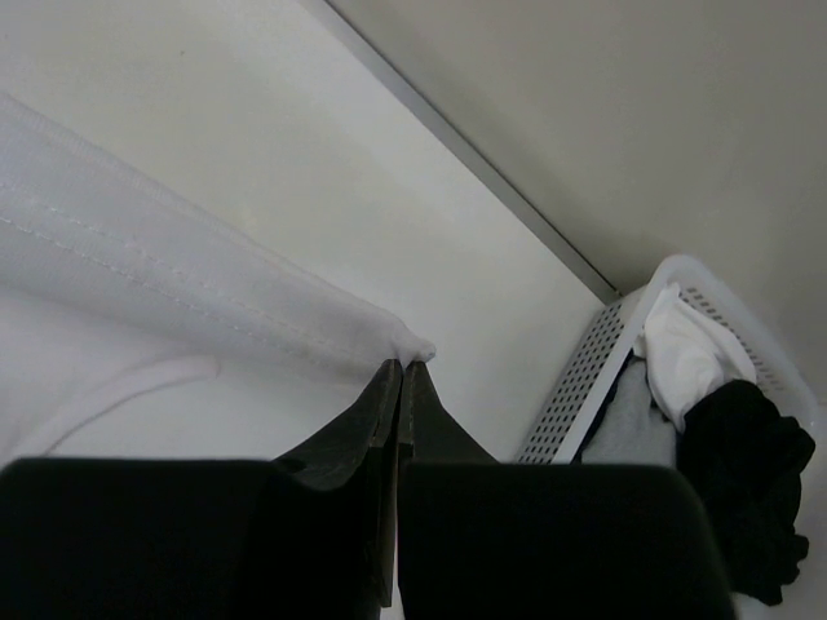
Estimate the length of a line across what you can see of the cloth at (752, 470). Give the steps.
Physical size ≈ 15.7 cm
Endpoints: (716, 390), (798, 570)
Apparent size = √((798 − 716)² + (570 − 390)²) = 198 px
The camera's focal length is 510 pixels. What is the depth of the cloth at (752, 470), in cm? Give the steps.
Distance from the camera = focal length × physical size ÷ apparent size = 510 × 15.7 ÷ 198 = 40.4 cm
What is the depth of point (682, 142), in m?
0.356
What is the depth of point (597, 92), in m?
0.362
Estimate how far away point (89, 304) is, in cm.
33.9
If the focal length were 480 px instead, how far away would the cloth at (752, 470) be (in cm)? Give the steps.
Distance from the camera = focal length × physical size ÷ apparent size = 480 × 15.7 ÷ 198 = 38.1 cm
